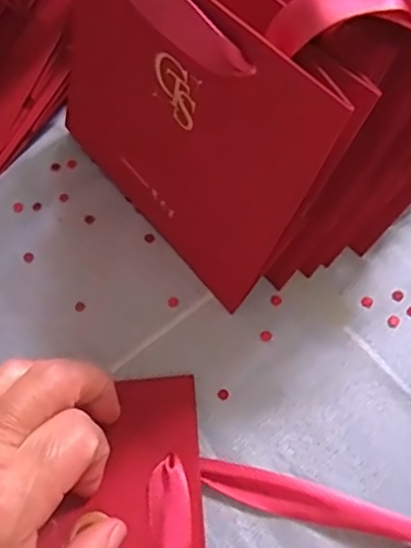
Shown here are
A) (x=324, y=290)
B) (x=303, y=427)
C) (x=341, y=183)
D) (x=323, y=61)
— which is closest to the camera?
(x=323, y=61)

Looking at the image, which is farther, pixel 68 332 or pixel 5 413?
pixel 68 332

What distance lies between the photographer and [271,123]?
8.24 inches

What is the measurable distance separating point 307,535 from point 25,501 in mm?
116

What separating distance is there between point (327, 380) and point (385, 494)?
5.3 centimetres

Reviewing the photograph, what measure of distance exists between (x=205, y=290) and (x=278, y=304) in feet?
0.119

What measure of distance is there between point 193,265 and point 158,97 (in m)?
0.085

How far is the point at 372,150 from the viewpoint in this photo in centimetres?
23.8

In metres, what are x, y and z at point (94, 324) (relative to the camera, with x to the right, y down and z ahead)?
(-0.054, 0.024, 0.295)

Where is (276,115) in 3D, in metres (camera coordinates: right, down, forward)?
(0.024, -0.053, 0.205)

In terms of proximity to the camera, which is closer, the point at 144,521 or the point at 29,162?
the point at 144,521

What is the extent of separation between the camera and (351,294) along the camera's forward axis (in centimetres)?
30.2

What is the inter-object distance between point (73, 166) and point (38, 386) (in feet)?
0.461

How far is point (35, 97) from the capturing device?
0.320 m

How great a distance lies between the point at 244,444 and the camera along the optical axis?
0.270m

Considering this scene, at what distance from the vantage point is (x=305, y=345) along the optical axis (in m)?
0.291

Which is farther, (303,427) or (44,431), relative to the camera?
(303,427)

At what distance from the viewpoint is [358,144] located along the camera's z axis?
22.9 cm

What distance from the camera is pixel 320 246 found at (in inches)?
11.38

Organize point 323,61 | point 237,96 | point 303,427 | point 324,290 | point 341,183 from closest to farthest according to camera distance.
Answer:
point 323,61, point 237,96, point 341,183, point 303,427, point 324,290

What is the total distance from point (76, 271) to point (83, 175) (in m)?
0.058

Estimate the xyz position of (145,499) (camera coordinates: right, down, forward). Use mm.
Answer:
(-25, 95, 259)

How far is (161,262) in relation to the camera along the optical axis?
308mm
